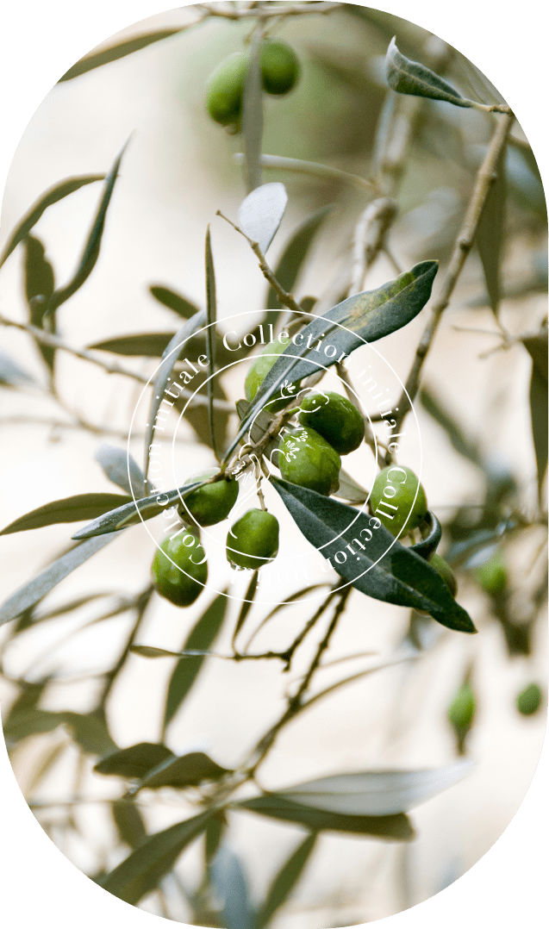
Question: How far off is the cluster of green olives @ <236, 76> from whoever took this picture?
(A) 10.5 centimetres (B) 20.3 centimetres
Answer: (B) 20.3 centimetres

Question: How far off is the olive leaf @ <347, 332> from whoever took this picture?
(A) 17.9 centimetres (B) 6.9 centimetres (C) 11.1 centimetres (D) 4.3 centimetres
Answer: (A) 17.9 centimetres

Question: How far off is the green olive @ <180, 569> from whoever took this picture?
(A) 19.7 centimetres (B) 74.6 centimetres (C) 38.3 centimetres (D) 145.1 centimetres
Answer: (A) 19.7 centimetres

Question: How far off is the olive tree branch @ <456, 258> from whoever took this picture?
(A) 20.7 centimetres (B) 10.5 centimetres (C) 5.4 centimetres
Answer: (A) 20.7 centimetres

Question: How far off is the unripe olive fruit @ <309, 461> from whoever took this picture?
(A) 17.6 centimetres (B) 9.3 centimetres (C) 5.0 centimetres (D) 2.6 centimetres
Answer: (A) 17.6 centimetres

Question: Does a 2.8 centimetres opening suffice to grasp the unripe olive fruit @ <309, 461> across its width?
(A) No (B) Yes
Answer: (B) Yes

